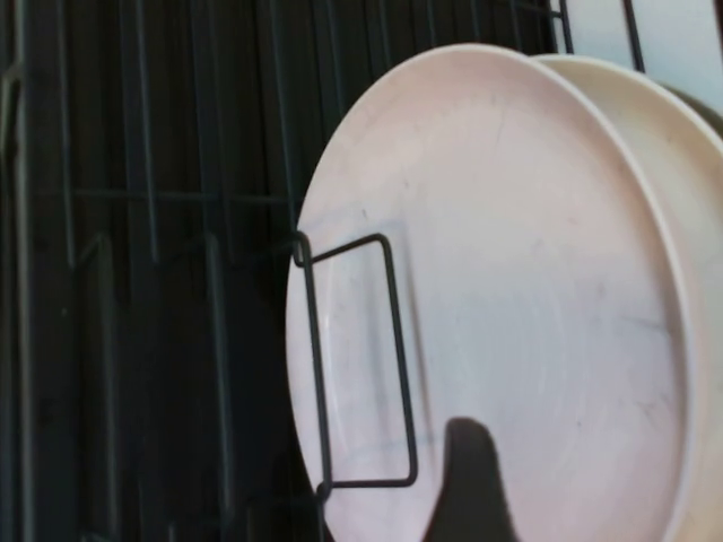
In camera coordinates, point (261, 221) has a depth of 0.312 metres.
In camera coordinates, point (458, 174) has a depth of 0.224 metres.
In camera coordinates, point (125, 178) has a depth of 0.289 metres.
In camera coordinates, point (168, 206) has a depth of 0.295 metres.
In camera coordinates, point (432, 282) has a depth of 0.236 metres.
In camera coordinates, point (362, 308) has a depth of 0.264 metres.
